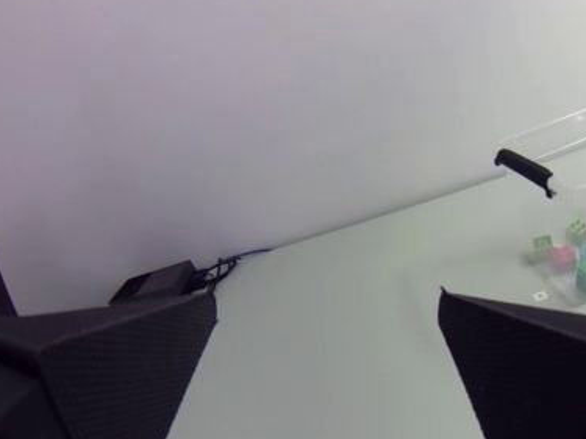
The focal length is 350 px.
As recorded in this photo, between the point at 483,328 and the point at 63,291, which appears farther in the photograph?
the point at 63,291

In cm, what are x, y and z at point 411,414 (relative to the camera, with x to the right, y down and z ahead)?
(12.2, 21.1, 32.2)

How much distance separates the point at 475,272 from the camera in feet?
1.53

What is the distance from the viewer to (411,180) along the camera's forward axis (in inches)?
28.25

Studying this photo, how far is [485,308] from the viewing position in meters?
0.07

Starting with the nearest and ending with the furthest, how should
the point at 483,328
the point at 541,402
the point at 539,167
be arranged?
the point at 541,402
the point at 483,328
the point at 539,167

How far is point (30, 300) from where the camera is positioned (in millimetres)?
1146

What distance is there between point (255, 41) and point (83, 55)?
17.43 inches

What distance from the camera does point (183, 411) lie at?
0.46 m

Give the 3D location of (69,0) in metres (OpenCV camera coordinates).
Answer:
(-0.569, -0.526, 0.621)

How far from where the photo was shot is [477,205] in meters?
0.62

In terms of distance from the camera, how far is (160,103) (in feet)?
2.35

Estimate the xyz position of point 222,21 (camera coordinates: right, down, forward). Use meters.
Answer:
(-0.149, -0.393, 0.620)

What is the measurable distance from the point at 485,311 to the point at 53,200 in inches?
44.08

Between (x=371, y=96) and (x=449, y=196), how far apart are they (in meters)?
0.27

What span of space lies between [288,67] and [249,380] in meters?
0.56

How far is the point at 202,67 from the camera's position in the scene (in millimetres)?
670

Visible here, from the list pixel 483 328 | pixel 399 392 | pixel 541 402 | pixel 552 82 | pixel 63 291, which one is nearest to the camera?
pixel 541 402

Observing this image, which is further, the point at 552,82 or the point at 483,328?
the point at 552,82

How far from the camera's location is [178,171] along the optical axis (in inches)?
30.91

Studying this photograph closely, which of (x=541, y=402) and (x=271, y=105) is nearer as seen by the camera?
(x=541, y=402)

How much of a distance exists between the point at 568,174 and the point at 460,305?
0.46 meters

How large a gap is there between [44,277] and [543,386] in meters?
1.40
